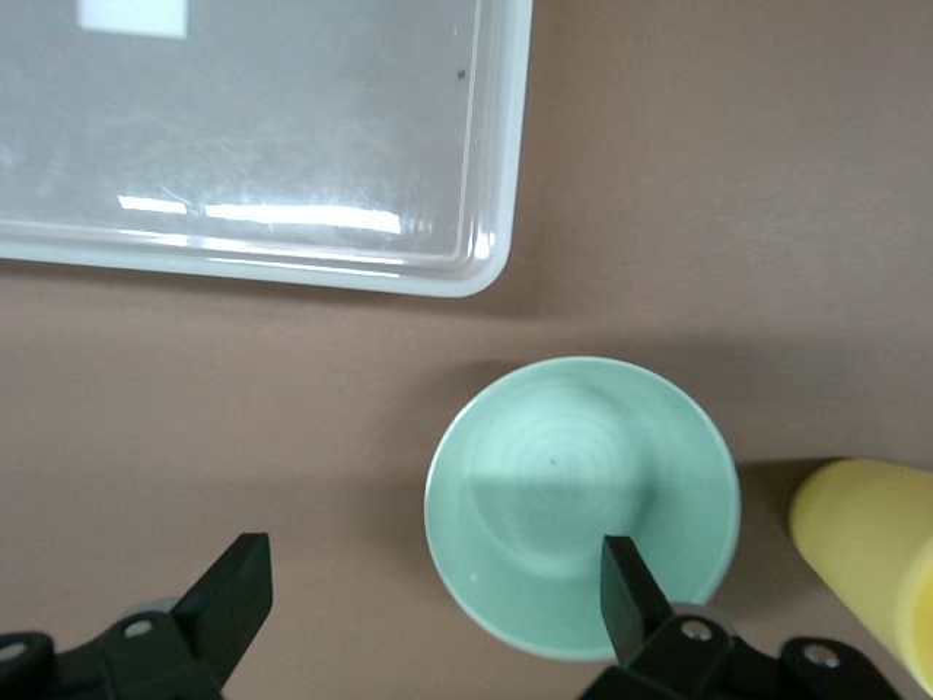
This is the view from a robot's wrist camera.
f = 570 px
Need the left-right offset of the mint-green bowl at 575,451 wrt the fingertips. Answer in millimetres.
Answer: 57 millimetres right
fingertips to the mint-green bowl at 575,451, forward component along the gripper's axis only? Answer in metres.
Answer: 0.094 metres
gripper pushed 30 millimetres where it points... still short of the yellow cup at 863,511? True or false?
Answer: True
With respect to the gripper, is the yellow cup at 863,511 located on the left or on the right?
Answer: Right
